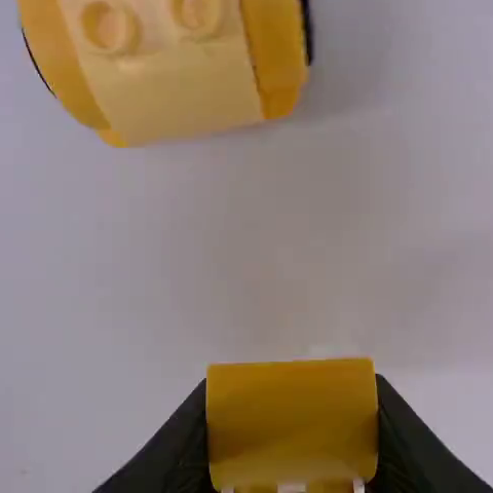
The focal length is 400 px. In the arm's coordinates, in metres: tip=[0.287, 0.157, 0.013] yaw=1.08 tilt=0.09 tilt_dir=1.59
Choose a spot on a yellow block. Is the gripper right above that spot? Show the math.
Yellow block: at (293, 421)
Where the gripper would land: (296, 398)
Gap right in the image ~ -0.003 m
Gap up in the image ~ 0.011 m (as if seen from straight overhead; perspective puts the point's pixel below the landing spot)
Image right, in the arm's axes = (cos(yaw), sin(yaw)) = (cos(1.08), sin(1.08)) = (0.471, 0.882)
Image up, in the arm's axes = (-sin(yaw), cos(yaw)) = (-0.882, 0.471)
Move = gap right * image right + gap up * image up = -0.003 * (0.471, 0.882) + 0.011 * (-0.882, 0.471) = (-0.011, 0.003) m
Target = tip + move = (0.287, 0.157) + (-0.011, 0.003) = (0.276, 0.160) m
Length of the move = sqrt((-0.011)**2 + 0.003**2) = 0.011 m
Lined up (within 0.02 m)? 0.011 < 0.02, so yes
